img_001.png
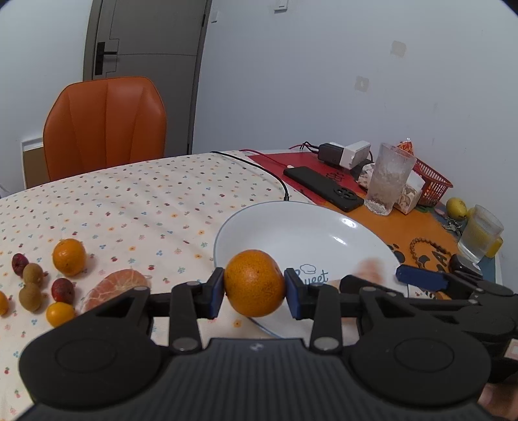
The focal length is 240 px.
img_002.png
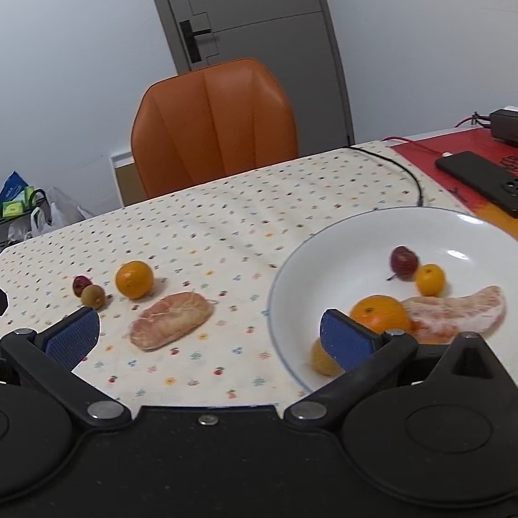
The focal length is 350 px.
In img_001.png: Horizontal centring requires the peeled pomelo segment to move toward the right.
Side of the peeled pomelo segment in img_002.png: left.
